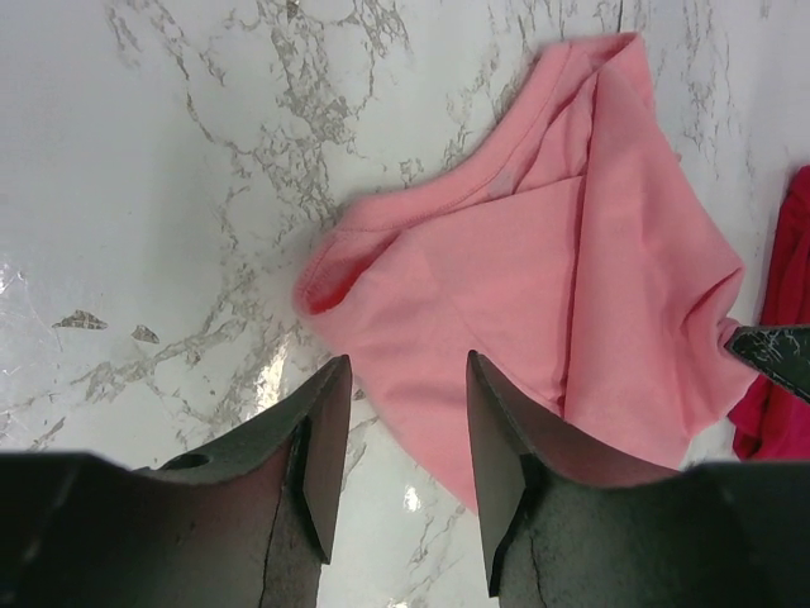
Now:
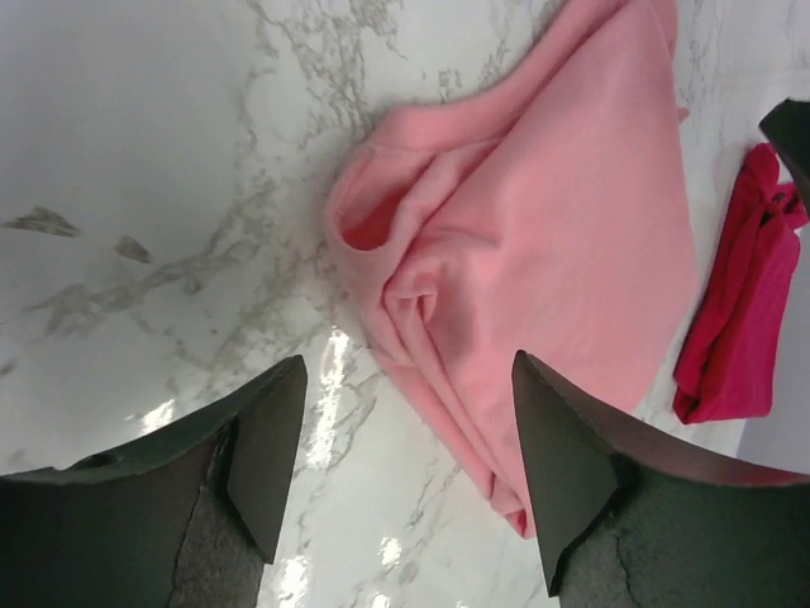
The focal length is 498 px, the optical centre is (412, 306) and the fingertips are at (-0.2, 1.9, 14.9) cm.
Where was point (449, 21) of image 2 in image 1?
[405, 121]
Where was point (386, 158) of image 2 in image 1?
[347, 240]
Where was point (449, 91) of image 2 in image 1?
[412, 177]
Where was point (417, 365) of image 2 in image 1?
[404, 410]
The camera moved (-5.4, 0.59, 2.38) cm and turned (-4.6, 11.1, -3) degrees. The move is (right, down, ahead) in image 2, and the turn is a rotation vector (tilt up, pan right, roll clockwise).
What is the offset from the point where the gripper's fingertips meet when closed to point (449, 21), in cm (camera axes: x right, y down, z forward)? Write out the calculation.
In image 1: (405, 121)
Lens distortion: small
Without the rotation = (405, 121) rotated by (4.6, -11.1, 3) degrees = (316, 67)
Disparity in x = 316 − 449 = -133 px
Pixels from centre = 316 − 412 = -96 px
Depth = (focal length × move right − pixels from centre × move ahead) / disparity = (498 × (-5.4) − (-96) × 2.38) / (-133) = (-2689.2 − (-228.48)) / (-133) = -2460.72 / (-133) = 18.5 cm
Right of the camera = (x − centre x) × depth / focal length = (449 − 412) × 18.5 / 498 = 1.4 cm
Down from the camera = (y − centre y) × depth / focal length = (21 − 306) × 18.5 / 498 = -10.6 cm
Offset = (right, down, depth) − fingertips = (1.4, -10.6, 18.5) − (-0.2, 1.9, 14.9) = (1.6, -12.5, 3.6) cm
Between the fingers? no
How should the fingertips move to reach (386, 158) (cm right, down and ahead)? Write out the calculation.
In image 1: (347, 240)
Lens distortion: small
Without the rotation = (347, 240) rotated by (4.6, -11.1, 3) degrees = (248, 189)
Disparity in x = 248 − 386 = -138 px
Pixels from centre = 248 − 412 = -164 px
Depth = (focal length × move right − pixels from centre × move ahead) / disparity = (498 × (-5.4) − (-164) × 2.38) / (-138) = (-2689.2 − (-390.32)) / (-138) = -2298.88 / (-138) = 16.7 cm
Right of the camera = (x − centre x) × depth / focal length = (386 − 412) × 16.7 / 498 = -0.9 cm
Down from the camera = (y − centre y) × depth / focal length = (158 − 306) × 16.7 / 498 = -5.0 cm
Offset = (right, down, depth) − fingertips = (-0.9, -5.0, 16.7) − (-0.2, 1.9, 14.9) = (-0.7, -6.9, 1.8) cm
Between the fingers? no
